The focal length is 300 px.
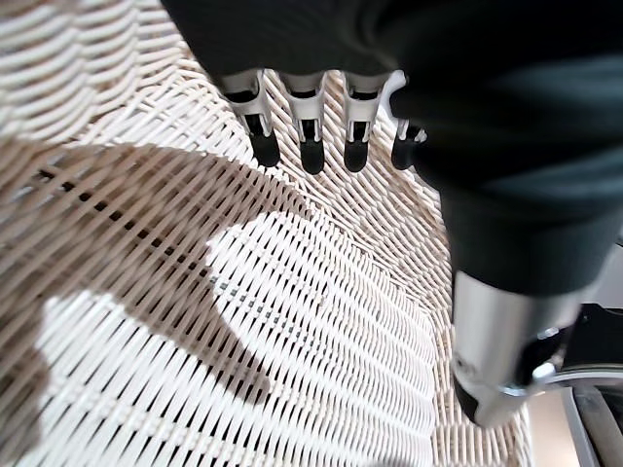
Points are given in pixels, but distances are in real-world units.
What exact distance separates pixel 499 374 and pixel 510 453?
0.626 ft

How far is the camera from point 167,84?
0.153 meters

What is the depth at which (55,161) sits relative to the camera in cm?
10.9

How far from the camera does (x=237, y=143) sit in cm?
17.8

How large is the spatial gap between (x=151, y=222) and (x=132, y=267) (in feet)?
0.071

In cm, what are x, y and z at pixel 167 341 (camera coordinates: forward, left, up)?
(11.9, 5.9, -3.6)

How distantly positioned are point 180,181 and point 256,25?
98 mm

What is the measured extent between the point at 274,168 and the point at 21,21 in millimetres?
131

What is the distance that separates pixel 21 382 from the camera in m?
0.087

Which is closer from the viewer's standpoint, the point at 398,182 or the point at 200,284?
the point at 200,284

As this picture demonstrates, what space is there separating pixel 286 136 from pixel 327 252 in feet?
0.265

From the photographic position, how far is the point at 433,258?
253 millimetres

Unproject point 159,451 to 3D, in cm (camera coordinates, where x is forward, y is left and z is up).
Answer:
(10.6, 5.5, -7.0)

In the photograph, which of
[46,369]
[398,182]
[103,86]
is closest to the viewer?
[46,369]

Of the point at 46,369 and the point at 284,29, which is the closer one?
the point at 284,29

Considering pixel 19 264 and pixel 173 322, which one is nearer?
pixel 19 264

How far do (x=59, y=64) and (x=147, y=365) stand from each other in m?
0.104

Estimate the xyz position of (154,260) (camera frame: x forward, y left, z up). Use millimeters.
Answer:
(124, 67, -4)

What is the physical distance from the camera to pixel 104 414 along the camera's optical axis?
0.098m

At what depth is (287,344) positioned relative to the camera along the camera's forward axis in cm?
16.2

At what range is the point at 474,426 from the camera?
8.94 inches

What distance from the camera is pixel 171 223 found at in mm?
136

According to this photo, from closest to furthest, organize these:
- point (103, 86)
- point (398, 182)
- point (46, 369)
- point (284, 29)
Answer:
point (284, 29) < point (46, 369) < point (103, 86) < point (398, 182)
